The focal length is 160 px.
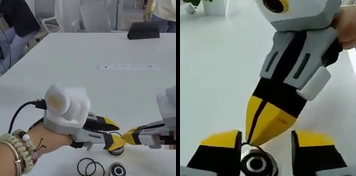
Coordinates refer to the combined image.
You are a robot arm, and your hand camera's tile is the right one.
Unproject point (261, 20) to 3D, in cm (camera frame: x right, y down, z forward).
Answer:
(-3.2, -29.5, 66.7)

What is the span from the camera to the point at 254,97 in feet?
0.56

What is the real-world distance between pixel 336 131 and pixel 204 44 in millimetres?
398

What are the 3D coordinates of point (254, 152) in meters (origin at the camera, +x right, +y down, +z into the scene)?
(-0.014, 0.070, 0.165)

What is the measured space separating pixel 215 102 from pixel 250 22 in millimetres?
485

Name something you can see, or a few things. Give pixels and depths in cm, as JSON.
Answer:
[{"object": "metal wheel", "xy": [258, 169], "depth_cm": 14.9}]

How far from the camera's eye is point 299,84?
137 mm

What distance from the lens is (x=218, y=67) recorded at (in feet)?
1.09

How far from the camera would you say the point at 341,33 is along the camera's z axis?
0.16 m

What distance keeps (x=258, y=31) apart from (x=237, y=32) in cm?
7.3

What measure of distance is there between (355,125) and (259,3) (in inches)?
8.39

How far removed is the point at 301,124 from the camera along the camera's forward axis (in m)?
0.22

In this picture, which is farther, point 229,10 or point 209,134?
point 229,10

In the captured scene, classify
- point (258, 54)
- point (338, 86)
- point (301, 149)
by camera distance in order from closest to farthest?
1. point (301, 149)
2. point (338, 86)
3. point (258, 54)

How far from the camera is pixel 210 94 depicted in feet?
0.87

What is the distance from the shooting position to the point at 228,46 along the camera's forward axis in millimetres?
425

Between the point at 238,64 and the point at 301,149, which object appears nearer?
the point at 301,149

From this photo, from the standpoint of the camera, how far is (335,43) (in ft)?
0.46
